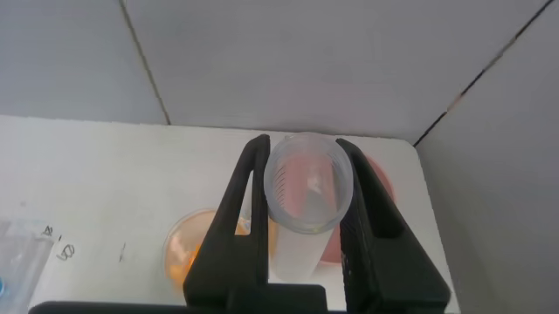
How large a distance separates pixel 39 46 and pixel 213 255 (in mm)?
375

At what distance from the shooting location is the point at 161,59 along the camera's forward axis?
326mm

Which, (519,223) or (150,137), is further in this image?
(150,137)

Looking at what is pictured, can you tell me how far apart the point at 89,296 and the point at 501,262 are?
0.492 metres

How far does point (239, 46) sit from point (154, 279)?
0.281 metres

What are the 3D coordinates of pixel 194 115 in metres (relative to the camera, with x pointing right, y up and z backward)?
(-0.121, 0.065, -0.414)

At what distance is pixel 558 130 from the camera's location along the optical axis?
0.282m

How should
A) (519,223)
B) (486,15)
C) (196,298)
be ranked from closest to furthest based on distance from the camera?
1. (196,298)
2. (486,15)
3. (519,223)

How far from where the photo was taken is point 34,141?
399mm

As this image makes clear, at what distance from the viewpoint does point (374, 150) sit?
0.440 metres

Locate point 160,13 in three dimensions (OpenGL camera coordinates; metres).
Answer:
(-0.115, 0.144, -0.277)

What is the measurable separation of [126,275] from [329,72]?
33.7 centimetres

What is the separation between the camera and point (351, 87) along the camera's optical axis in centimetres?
36.4

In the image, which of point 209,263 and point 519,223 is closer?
point 209,263

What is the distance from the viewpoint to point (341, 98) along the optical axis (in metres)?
0.381

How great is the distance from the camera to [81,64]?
33.1cm

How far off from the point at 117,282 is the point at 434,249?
0.392 metres

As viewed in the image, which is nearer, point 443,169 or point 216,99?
point 216,99

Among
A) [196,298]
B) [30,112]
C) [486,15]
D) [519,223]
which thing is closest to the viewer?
[196,298]

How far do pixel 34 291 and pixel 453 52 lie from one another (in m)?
0.533

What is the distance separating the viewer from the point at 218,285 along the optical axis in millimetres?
64

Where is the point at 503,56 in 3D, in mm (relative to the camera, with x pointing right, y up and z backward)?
(254, 117, -315)

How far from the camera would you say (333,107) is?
1.304ft
